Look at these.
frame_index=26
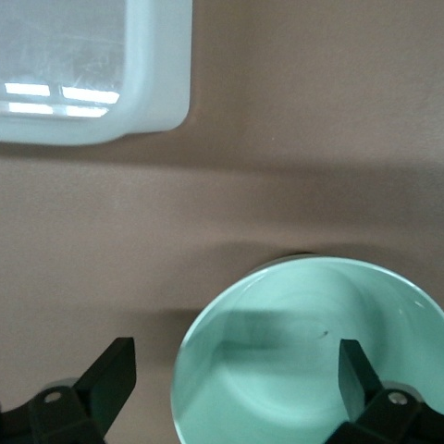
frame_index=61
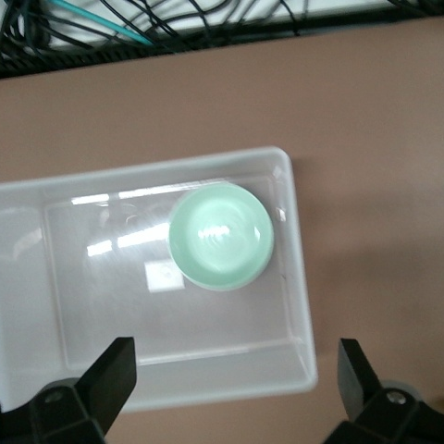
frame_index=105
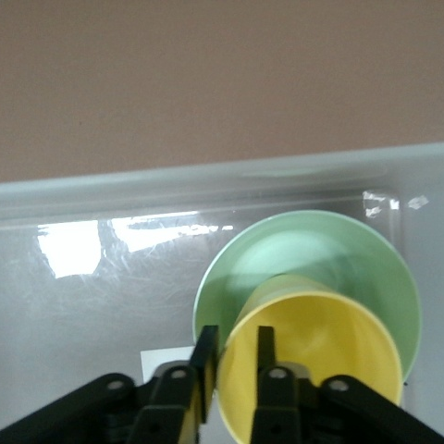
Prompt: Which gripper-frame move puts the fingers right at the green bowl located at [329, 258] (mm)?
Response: Right 54mm, up 37mm, forward 61mm.

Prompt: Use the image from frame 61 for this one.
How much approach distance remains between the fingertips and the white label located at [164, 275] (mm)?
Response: About 278mm.

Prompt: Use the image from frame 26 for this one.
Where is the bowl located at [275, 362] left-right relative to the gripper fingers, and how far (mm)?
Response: Right 18mm.

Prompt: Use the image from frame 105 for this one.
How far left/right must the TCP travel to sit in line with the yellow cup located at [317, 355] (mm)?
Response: Right 43mm.

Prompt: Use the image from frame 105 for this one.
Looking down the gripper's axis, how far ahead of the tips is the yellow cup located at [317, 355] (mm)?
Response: About 35mm.

